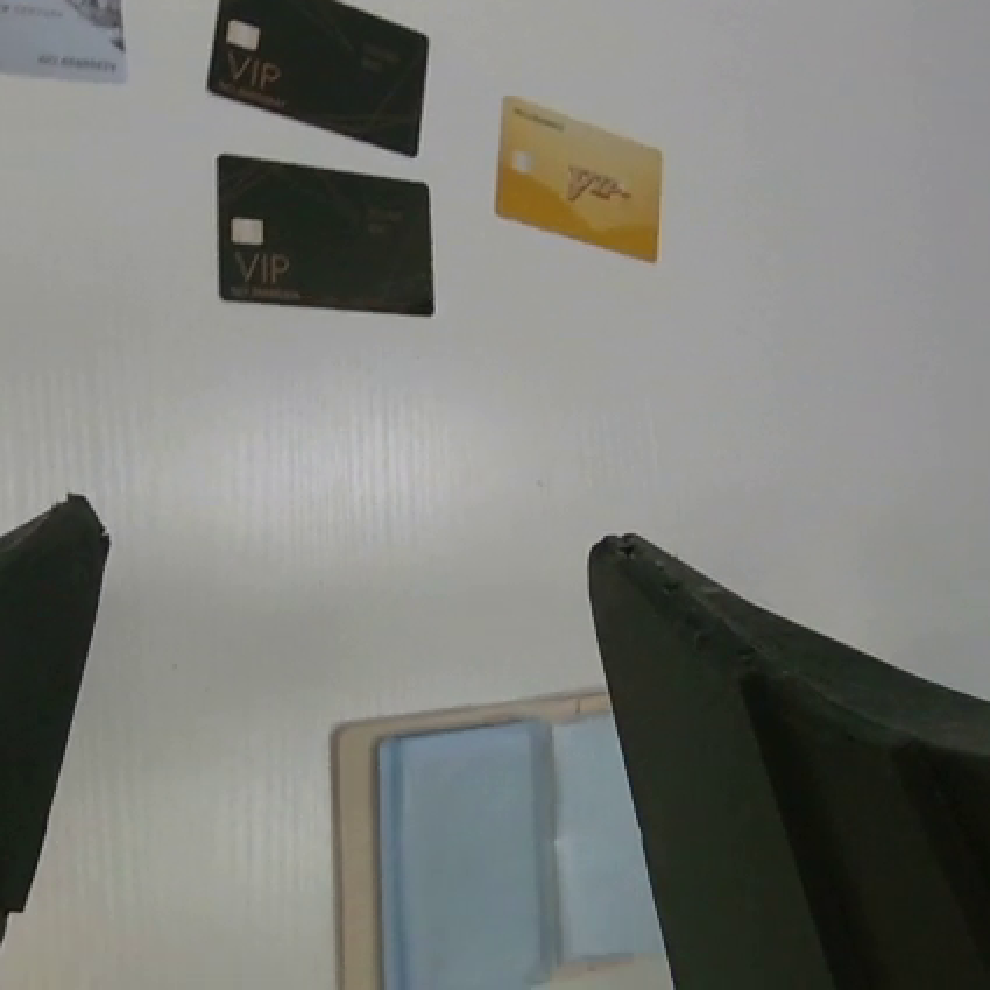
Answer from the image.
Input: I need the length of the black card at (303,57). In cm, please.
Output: approx. 8.4 centimetres
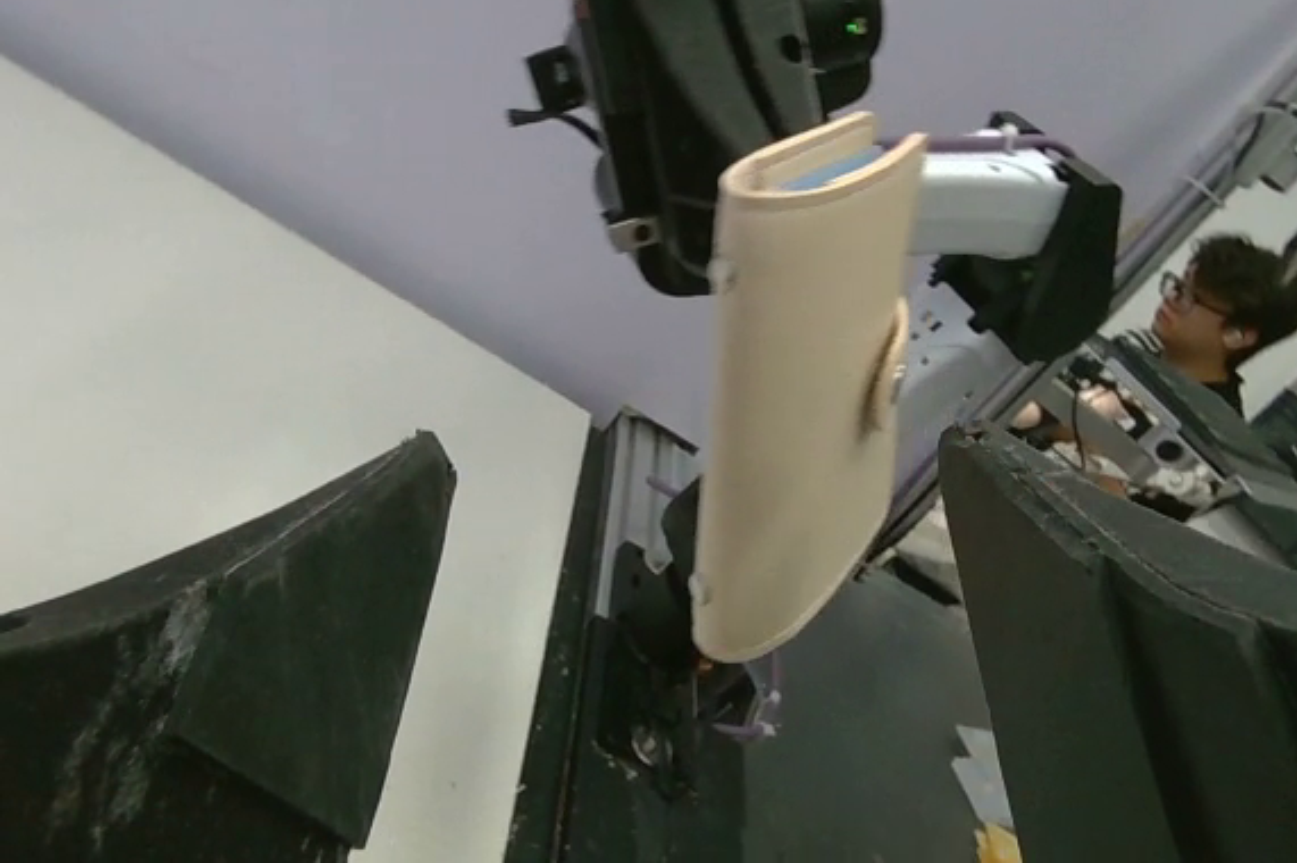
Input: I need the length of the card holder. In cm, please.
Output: approx. 11.1 centimetres
